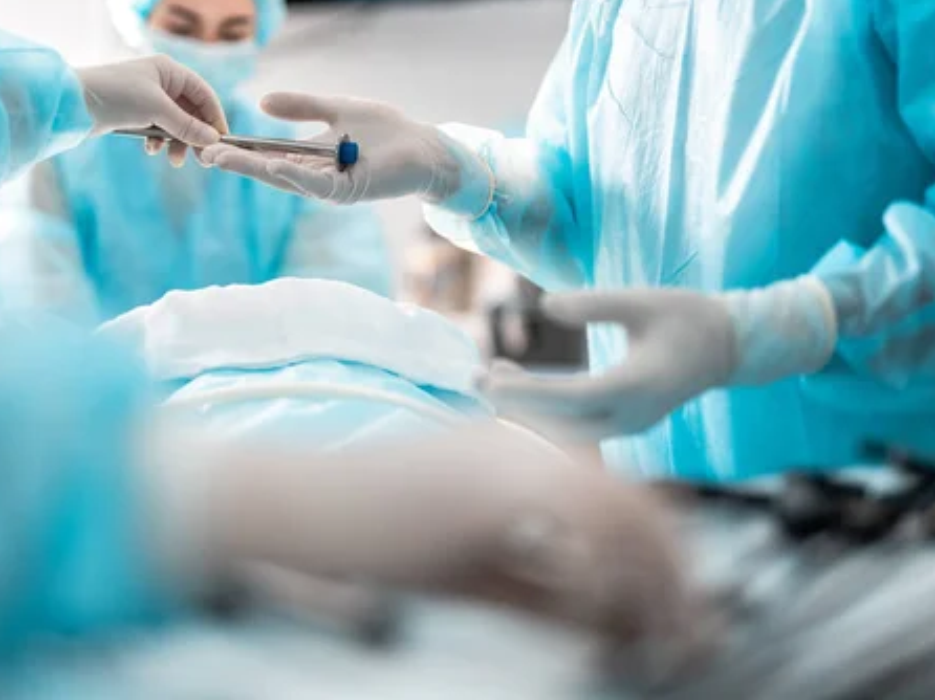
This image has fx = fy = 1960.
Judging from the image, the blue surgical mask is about 0.16 m long.
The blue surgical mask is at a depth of 2.85 m.
